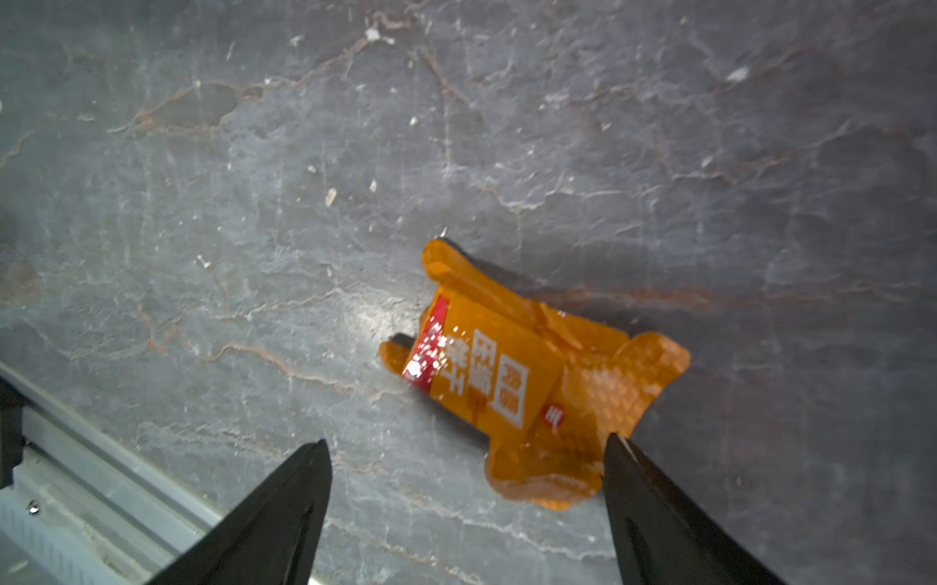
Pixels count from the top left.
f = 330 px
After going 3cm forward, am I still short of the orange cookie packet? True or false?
False.
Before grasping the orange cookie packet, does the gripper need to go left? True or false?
False.
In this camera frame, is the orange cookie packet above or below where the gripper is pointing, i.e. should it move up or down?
Up.
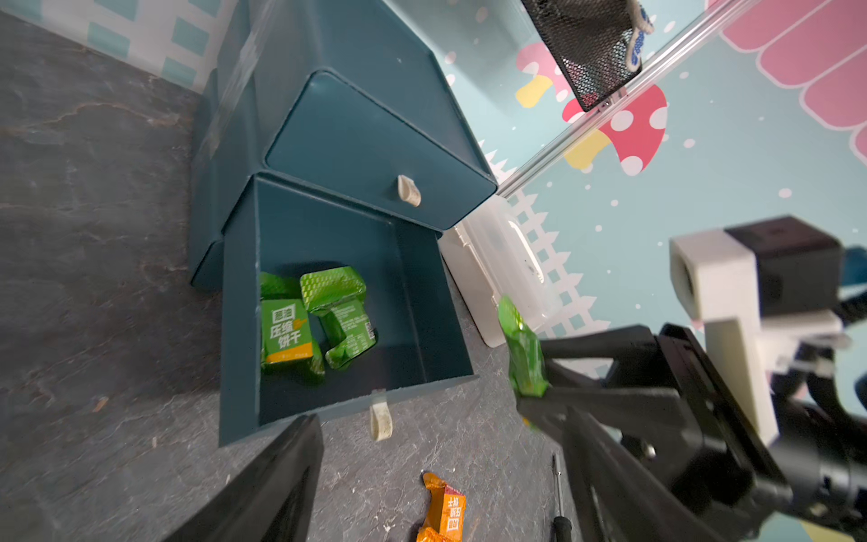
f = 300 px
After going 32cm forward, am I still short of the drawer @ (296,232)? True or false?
False.
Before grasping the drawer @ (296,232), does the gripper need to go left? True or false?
True.
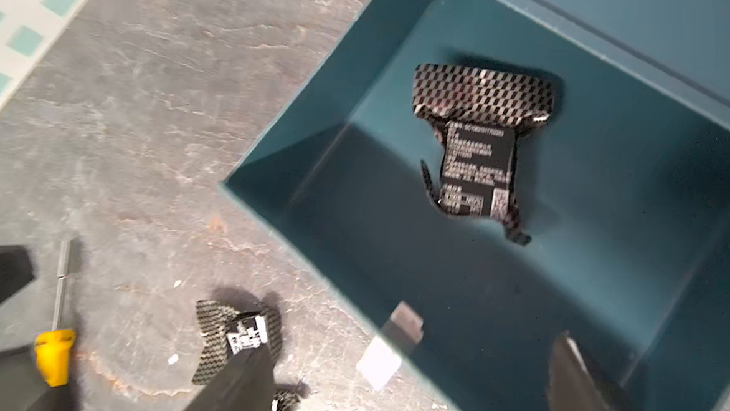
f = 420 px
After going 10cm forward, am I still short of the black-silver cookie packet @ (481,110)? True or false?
True.
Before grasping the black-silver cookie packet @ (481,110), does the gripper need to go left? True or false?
False.
